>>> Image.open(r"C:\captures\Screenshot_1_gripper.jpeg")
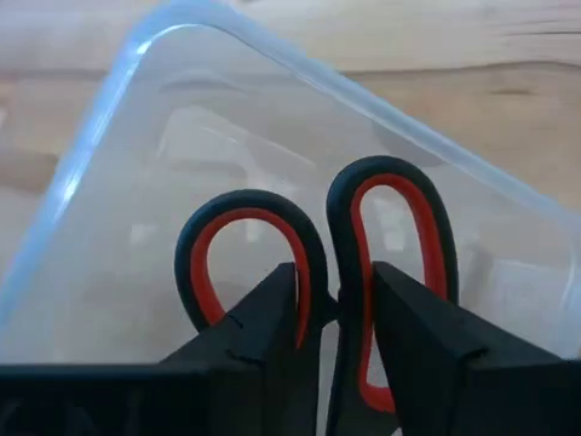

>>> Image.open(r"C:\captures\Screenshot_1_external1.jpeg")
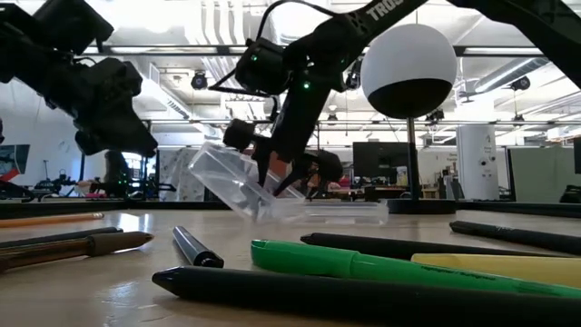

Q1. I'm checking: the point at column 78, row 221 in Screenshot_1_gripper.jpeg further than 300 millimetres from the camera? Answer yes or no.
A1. no

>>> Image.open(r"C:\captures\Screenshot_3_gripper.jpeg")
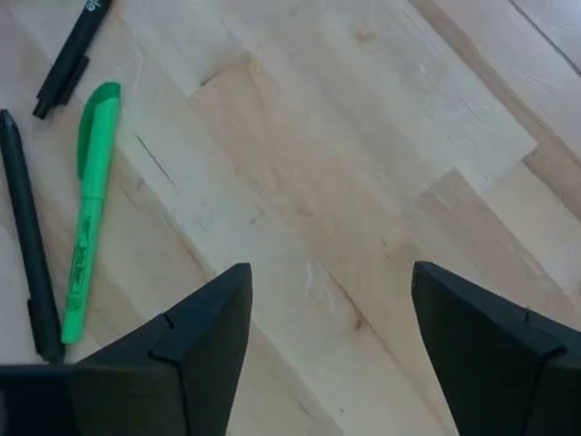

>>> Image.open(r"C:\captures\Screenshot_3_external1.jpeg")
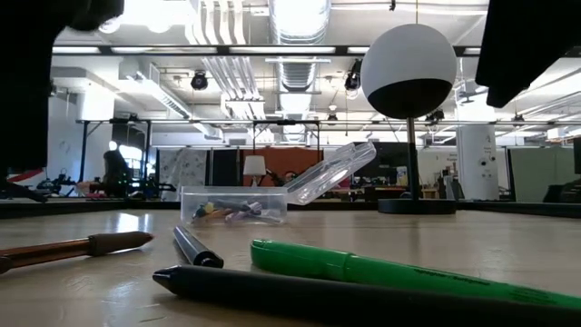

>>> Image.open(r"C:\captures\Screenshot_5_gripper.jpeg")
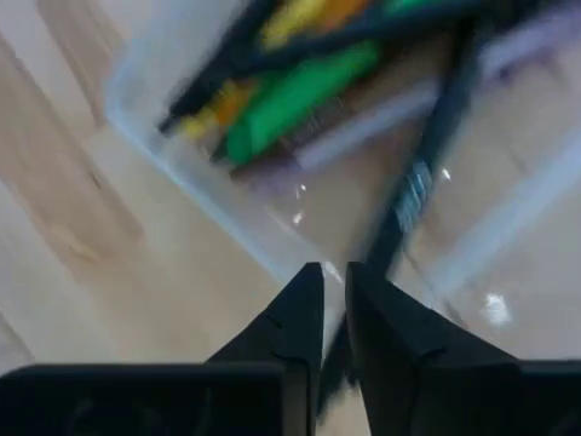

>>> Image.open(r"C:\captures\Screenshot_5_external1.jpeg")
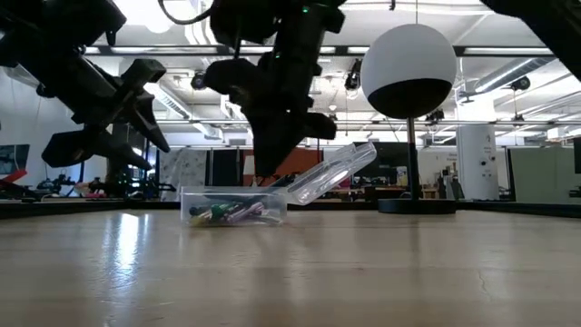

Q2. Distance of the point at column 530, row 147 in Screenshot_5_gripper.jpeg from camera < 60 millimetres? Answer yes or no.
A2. no

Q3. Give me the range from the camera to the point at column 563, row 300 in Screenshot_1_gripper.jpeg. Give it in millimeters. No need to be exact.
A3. 126 millimetres

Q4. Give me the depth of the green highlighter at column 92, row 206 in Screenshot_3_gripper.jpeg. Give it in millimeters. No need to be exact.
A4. 212 millimetres

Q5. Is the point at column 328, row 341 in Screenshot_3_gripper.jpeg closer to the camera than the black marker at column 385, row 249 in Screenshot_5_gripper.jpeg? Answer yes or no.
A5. no

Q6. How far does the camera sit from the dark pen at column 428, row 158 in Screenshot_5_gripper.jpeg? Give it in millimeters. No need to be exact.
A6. 150 millimetres

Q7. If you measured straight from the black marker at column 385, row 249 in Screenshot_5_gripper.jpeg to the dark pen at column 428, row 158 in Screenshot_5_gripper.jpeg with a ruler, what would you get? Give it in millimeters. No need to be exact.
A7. 39 millimetres

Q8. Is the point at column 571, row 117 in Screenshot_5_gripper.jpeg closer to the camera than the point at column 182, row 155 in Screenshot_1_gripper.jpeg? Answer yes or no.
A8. yes

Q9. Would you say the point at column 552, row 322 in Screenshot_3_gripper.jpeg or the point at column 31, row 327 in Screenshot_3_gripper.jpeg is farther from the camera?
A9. the point at column 31, row 327 in Screenshot_3_gripper.jpeg

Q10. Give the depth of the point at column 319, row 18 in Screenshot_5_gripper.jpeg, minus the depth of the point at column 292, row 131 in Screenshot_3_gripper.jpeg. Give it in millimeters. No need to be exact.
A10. -74 millimetres

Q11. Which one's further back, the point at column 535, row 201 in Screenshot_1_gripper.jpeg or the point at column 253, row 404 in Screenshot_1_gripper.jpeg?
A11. the point at column 535, row 201 in Screenshot_1_gripper.jpeg

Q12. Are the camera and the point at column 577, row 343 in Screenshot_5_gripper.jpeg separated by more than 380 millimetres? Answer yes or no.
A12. no

